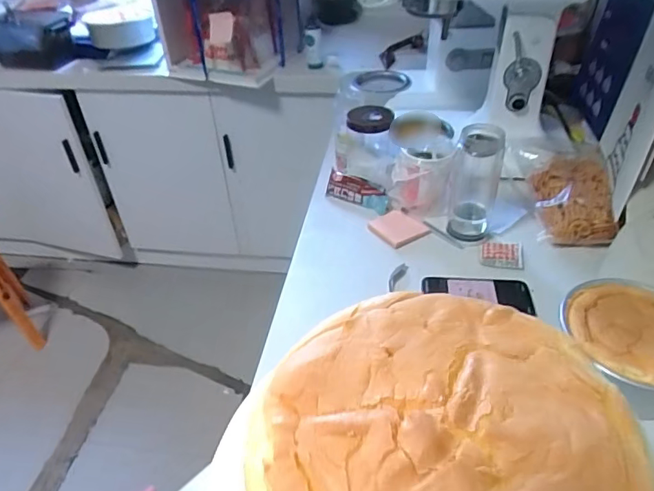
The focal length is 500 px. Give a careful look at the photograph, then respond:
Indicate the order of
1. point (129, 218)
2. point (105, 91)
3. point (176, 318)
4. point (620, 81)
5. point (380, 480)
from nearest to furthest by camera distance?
point (380, 480), point (620, 81), point (105, 91), point (129, 218), point (176, 318)

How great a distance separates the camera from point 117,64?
5.007ft

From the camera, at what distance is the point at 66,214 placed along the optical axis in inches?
74.87

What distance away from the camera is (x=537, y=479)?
0.21 metres

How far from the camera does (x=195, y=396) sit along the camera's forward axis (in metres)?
1.51

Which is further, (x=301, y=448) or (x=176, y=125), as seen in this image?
(x=176, y=125)

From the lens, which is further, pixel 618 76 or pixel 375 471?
pixel 618 76

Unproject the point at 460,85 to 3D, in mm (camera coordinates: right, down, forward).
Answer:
(308, -369, 1159)

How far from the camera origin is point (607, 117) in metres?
0.95

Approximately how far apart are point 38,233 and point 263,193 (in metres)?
0.97

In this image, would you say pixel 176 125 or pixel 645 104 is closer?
pixel 645 104

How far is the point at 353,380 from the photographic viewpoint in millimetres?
257

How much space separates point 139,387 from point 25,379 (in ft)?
1.67

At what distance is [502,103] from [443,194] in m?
0.29

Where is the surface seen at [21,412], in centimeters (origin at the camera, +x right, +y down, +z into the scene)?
(-104.4, 57.1, 171.6)

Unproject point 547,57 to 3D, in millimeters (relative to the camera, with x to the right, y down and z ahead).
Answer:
(385, -327, 875)

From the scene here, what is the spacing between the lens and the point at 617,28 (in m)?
1.02

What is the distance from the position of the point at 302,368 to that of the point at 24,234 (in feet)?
6.96

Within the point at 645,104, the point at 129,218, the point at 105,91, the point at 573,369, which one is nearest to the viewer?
the point at 573,369

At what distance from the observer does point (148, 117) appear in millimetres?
1590

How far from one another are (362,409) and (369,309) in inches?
2.74

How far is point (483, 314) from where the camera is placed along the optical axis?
28.9 centimetres

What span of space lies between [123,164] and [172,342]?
0.83 meters
